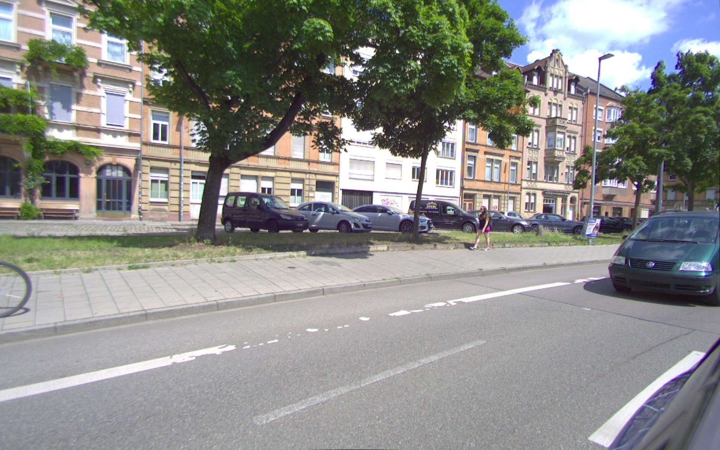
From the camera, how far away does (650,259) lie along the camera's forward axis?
7.18 metres

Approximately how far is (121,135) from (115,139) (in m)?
0.41

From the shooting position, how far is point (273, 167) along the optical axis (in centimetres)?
2726

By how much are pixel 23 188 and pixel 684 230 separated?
2850 centimetres

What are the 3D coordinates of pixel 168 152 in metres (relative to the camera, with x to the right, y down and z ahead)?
(-11.97, -4.20, 23.92)

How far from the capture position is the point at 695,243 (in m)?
7.00

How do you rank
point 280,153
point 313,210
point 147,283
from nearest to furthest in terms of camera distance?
1. point 147,283
2. point 313,210
3. point 280,153

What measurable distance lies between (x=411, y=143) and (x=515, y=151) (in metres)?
31.5

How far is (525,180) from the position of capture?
41800 millimetres

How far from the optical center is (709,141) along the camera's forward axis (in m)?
22.6

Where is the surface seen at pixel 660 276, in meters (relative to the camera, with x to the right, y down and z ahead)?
(5.72, 1.00, 6.97)

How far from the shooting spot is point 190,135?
934cm

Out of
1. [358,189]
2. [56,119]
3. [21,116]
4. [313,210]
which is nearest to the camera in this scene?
[313,210]

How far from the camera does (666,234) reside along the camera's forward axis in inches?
347

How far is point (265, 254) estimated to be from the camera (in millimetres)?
9594

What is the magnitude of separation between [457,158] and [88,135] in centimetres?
2968

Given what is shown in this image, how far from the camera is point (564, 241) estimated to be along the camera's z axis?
1679 centimetres

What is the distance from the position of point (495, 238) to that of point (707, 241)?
8.52 m

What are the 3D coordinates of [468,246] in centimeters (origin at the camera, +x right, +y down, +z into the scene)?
(427, 92, 1405)

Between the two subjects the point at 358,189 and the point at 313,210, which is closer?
the point at 313,210

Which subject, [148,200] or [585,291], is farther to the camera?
[148,200]

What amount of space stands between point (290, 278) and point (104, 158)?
67.5 feet

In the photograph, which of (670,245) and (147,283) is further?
(670,245)
